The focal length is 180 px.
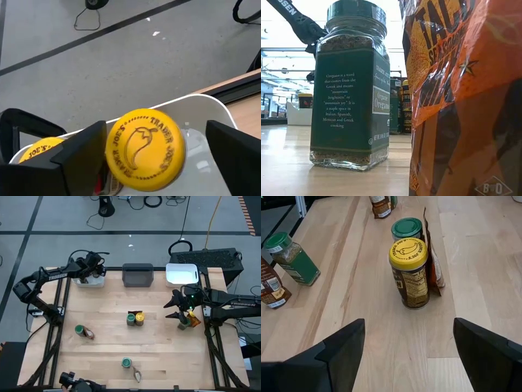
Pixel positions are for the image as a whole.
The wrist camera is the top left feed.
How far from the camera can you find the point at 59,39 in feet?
5.379

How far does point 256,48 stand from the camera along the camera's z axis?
3.588 feet

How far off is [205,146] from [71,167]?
0.552 ft

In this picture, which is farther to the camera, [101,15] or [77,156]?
[101,15]

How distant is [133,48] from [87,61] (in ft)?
1.261

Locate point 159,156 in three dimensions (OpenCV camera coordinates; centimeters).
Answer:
(1.6, 3.2, 9.8)

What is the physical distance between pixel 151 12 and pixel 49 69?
982 mm

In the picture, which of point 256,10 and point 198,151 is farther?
point 256,10

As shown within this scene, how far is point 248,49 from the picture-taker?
3.628ft

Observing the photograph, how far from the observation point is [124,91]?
4.049ft

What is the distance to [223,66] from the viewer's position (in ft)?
3.637

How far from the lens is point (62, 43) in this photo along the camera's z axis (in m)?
1.608

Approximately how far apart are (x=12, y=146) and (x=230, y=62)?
1221mm

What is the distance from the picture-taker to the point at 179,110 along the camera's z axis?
0.159 metres

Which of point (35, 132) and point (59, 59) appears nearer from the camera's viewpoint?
point (35, 132)

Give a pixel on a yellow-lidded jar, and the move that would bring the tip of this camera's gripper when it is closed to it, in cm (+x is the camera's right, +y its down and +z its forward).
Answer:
(145, 149), offset (-0.6, 1.0, -0.8)

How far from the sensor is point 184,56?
1216 millimetres

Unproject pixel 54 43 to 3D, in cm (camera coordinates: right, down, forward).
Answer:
(-69.0, -49.3, 163.4)
